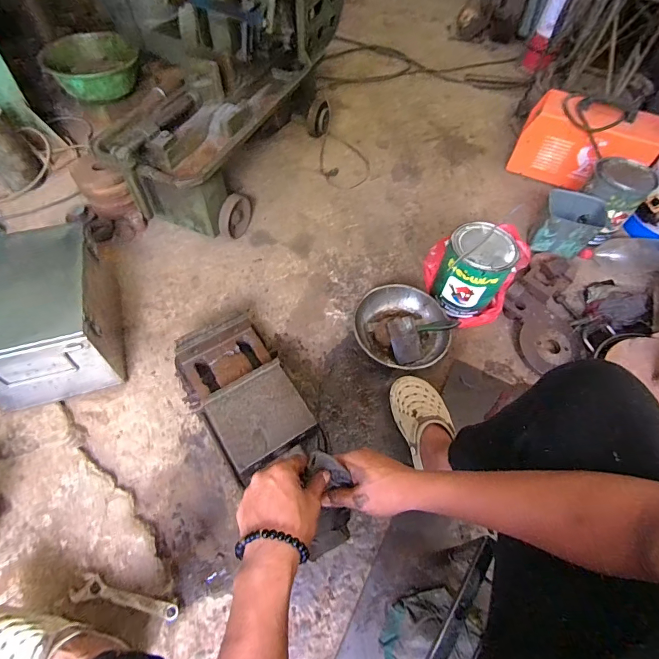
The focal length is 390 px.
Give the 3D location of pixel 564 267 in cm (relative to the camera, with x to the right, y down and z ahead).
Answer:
(68.5, -18.2, 112.6)

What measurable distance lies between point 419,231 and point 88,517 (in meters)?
1.173

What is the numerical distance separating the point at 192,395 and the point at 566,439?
76.9cm

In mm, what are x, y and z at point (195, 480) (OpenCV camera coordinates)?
(-298, 334, 856)

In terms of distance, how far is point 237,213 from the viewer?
117.9 cm

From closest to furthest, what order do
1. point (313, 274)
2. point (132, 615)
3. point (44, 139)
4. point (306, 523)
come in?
point (306, 523) → point (132, 615) → point (313, 274) → point (44, 139)

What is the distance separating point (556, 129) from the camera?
50.28 inches

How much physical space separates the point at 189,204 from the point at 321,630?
1056 mm

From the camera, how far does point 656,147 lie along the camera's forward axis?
48.05 inches

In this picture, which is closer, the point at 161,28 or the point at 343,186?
the point at 343,186

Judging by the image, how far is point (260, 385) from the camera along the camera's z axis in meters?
0.832

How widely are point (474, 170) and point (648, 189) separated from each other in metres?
0.546

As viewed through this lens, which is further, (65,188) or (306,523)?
(65,188)

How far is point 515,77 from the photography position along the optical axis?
1931mm

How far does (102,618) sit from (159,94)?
4.139 feet

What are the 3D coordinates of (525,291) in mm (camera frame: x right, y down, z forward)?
(543, -104, 1071)

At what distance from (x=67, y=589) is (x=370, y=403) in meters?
0.712

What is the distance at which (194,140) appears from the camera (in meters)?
1.034

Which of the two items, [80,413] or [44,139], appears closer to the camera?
[80,413]

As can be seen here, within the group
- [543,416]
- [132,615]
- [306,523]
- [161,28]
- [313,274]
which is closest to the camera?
[306,523]

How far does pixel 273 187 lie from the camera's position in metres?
1.388

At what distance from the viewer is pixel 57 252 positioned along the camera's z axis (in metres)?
0.903

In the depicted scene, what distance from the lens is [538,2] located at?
6.080ft
